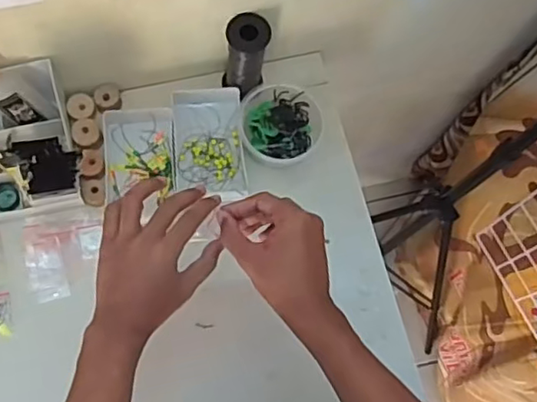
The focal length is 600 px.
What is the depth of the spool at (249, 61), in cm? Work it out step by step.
Endpoints: (246, 12), (242, 100)
Actual size ≈ 10.2 cm
Size in the image = √((246 - 242)² + (100 - 12)²) = 88 px
Distance from the camera = focal length · actual size / size in the image = 600 · 10.2 / 88 = 69.5 cm
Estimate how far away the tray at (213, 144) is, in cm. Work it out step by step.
Endpoints: (217, 88), (224, 201)
Actual size ≈ 13.5 cm
Size in the image = √((224 - 217)² + (201 - 88)²) = 113 px
Distance from the camera = focal length · actual size / size in the image = 600 · 13.5 / 113 = 71.7 cm
